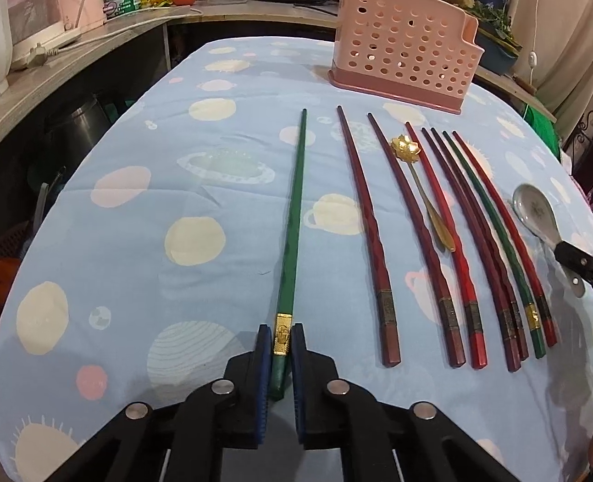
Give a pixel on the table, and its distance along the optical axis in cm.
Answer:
[141,236], 14.9 cm

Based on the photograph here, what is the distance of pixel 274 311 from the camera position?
0.13m

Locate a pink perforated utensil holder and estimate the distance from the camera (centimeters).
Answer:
(406, 39), 24.0 centimeters

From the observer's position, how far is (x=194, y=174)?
7.24 inches

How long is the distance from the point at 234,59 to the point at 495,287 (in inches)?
16.24

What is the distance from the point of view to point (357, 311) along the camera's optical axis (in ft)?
0.45

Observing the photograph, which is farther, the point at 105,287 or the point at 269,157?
the point at 269,157

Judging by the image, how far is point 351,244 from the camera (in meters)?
0.16

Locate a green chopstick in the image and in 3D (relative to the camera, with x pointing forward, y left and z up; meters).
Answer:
(293, 218), at (0.167, 0.002, 0.014)

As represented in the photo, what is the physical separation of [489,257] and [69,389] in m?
0.27

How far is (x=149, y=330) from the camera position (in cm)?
11.8

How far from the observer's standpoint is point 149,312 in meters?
0.12

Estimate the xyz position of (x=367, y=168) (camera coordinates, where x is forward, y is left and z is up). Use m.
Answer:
(0.206, -0.054, 0.055)

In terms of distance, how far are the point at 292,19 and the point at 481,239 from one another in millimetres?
580

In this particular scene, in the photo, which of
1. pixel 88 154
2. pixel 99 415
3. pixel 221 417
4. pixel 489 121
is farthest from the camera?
pixel 489 121

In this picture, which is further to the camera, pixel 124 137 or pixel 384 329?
pixel 124 137

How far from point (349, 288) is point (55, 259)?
0.603ft

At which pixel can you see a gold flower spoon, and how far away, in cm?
[406, 149], 21.8 cm

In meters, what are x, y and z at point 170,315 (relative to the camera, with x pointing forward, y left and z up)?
(0.124, 0.061, -0.036)

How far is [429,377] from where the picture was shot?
119mm

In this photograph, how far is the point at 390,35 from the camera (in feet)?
0.79
